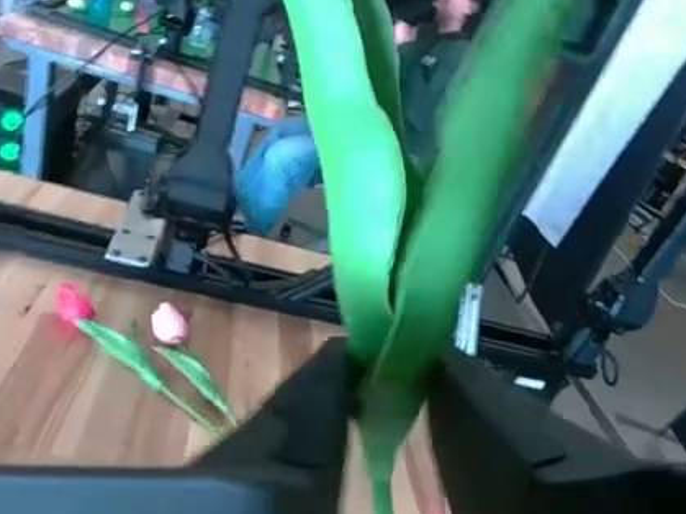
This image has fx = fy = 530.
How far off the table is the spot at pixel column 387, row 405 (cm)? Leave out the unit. 32.8
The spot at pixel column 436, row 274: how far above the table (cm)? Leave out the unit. 35.7
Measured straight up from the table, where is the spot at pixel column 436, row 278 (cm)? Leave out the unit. 35.7
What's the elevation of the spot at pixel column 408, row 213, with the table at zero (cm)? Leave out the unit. 36.4
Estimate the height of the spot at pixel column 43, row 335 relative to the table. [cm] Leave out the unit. 0.0
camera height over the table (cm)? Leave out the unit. 39.6
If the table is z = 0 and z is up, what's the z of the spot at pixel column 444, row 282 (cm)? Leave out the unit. 35.7
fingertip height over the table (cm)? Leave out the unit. 33.1
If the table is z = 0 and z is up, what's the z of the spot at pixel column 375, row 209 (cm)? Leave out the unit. 36.3
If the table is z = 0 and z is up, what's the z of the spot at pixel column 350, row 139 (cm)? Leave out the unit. 37.1
